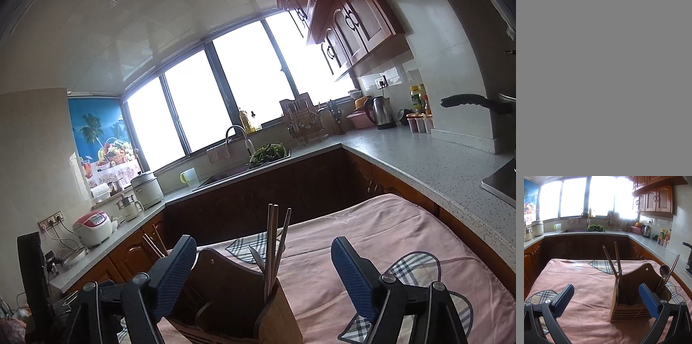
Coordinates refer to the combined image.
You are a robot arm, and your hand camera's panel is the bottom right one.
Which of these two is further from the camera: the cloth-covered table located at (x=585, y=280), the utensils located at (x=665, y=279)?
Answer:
The cloth-covered table
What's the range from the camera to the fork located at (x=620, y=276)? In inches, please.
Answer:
7.3 inches
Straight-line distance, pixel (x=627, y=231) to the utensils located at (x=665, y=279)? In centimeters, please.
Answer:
156.5 centimeters
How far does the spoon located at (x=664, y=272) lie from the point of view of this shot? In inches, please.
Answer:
7.2 inches
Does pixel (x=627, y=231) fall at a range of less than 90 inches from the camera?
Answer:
Yes
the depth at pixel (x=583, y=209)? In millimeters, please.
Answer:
1582 millimeters
